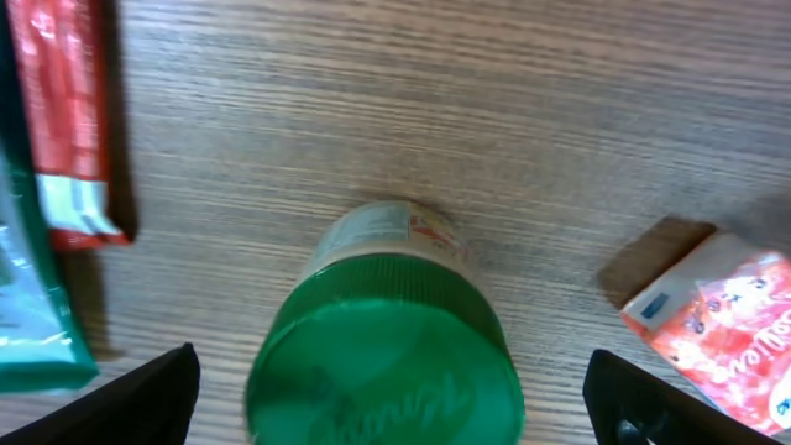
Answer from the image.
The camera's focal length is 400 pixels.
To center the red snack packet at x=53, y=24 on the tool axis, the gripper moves 12 centimetres to the left and 8 centimetres up.
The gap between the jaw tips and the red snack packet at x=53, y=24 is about 16 centimetres.
